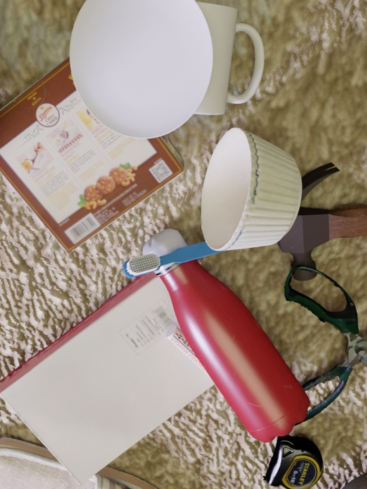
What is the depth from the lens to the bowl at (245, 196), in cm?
58.8
